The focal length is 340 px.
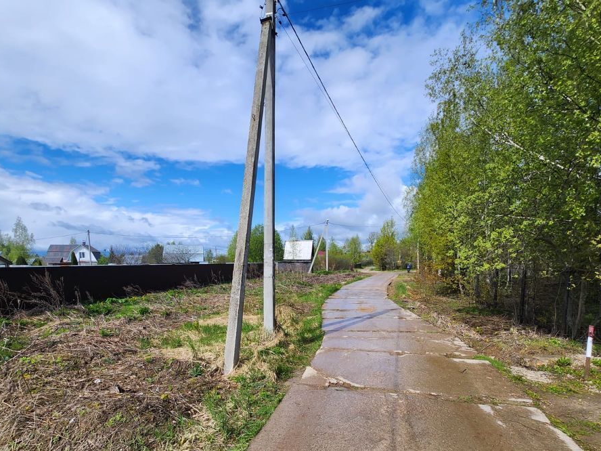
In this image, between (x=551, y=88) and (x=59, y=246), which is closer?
(x=551, y=88)

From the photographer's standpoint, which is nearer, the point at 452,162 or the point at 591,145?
the point at 591,145

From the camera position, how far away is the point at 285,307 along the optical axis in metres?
11.3

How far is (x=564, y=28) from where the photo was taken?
7909mm

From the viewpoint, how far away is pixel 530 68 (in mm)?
8372

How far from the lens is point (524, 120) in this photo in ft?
27.6

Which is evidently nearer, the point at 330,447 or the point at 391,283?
the point at 330,447

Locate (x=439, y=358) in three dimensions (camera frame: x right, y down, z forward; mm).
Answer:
(2652, 2550, 6568)

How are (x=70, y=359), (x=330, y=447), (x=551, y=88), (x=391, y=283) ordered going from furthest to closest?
(x=391, y=283) > (x=551, y=88) > (x=70, y=359) > (x=330, y=447)

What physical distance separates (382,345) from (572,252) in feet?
16.1

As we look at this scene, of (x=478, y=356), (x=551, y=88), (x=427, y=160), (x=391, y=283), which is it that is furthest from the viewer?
(x=391, y=283)

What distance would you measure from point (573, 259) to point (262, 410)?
314 inches

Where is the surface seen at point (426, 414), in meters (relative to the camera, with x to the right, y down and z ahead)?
(1.53, 2.31, 4.19)

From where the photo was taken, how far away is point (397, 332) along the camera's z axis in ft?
29.2

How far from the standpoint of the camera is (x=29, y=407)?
3574 mm

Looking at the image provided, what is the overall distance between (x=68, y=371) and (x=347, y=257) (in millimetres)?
50243

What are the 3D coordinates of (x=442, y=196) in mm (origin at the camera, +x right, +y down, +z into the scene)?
(6218, -1254, 15043)

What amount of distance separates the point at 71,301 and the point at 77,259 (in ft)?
165

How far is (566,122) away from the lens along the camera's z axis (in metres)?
7.76

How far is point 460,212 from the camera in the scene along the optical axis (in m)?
10.0

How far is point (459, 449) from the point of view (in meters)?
3.41

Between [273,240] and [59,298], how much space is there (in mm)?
7631

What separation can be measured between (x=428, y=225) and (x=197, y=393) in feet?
51.2
